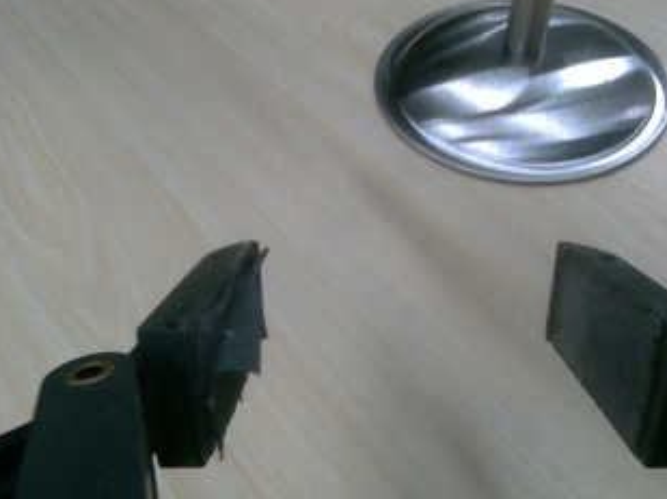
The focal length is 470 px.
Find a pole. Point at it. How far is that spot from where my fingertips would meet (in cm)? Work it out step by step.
Where the fingertips would meet: pixel (401, 266), depth ≈ 11.2 cm
Pole: pixel (529, 14), depth ≈ 21.5 cm
Forward = object depth - fingertip depth = 21.5 - 11.2 = 10.3 cm
Right of the fingertips ≈ 6.7 cm
Down from the fingertips ≈ -11.0 cm
Total distance = sqrt(forward^2 + right^2 + down^2) = sqrt(10.3^2 + 6.7^2 + (-11.0)^2) = 16.5 cm
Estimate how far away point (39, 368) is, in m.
0.170
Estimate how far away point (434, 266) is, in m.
0.184
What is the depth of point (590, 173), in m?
0.202
